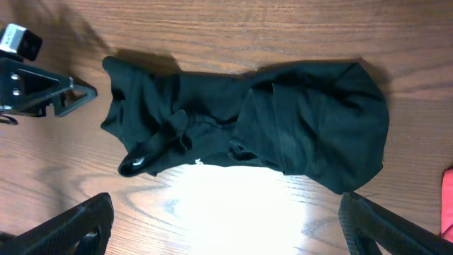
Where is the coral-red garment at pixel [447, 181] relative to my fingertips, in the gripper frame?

right by 28.1 centimeters, down by 11.2 centimeters and forward by 16.4 centimeters

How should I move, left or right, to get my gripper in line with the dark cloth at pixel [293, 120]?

right

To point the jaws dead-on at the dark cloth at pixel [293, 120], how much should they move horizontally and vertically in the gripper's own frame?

right by 8.8 centimeters and down by 4.5 centimeters

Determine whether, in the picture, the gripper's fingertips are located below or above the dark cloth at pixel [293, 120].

below

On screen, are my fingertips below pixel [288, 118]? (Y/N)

Y

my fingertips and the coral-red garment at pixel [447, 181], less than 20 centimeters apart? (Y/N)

N

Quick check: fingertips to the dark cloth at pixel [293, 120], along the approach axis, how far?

approximately 20.2 centimeters

